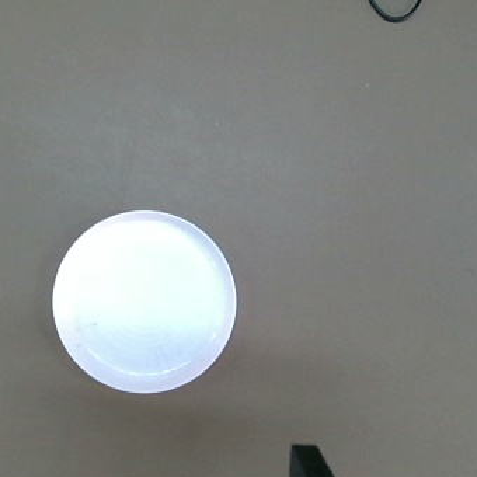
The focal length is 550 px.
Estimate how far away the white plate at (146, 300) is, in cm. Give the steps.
Real span ≈ 18.8 cm
Edges: (52, 302), (236, 302)
Span in the image = 236 − 52 = 184 px
Distance = focal length × real span / span in the image = 550 × 18.8 / 184 = 56.2 cm
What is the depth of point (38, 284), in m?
0.568
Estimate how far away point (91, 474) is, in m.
0.576
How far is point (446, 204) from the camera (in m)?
0.564
